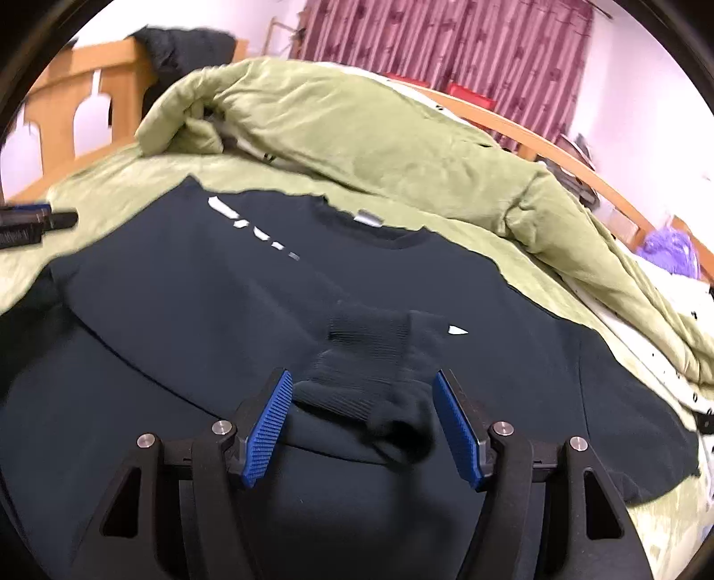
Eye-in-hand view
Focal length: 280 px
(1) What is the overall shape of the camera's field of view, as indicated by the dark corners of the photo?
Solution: The field of view appears to be round.
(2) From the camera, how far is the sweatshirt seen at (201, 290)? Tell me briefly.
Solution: Maybe 19.4 centimetres.
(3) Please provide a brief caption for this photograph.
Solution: Gripper above a dark garment on a bed
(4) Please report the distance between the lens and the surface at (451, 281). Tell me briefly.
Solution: Roughly 28.8 centimetres.
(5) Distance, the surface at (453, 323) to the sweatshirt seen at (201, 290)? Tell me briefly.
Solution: roughly 21.9 centimetres
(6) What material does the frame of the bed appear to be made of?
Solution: The bed frame appears to be made of wood.
